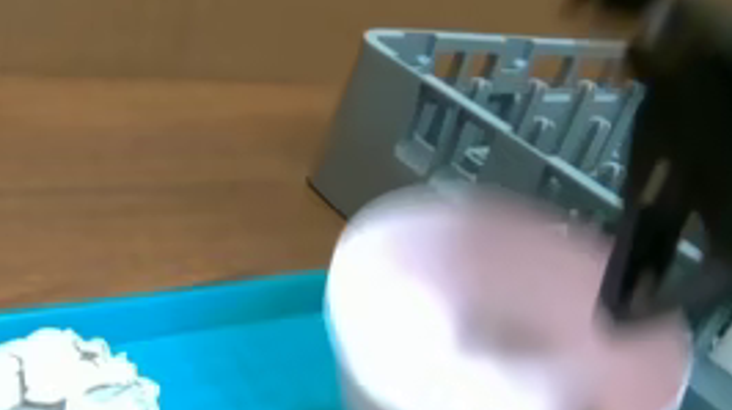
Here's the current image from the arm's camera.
The spot at pixel [686, 279] lies at roughly 11.7 inches from the camera.
The camera is separated from the spot at pixel [675, 105] by 10.6 inches.
Between the spot at pixel [510, 238] and the spot at pixel [127, 147], the greater distance from the camera belongs to the spot at pixel [127, 147].
The camera sees the spot at pixel [334, 309] at a depth of 12.4 inches.
The camera sees the spot at pixel [389, 375] at a depth of 12.9 inches.
Measured from the camera, the spot at pixel [169, 257] is 18.2 inches away.
The distance separating the spot at pixel [389, 375] and the spot at pixel [510, 238] is roughly 2.9 inches.
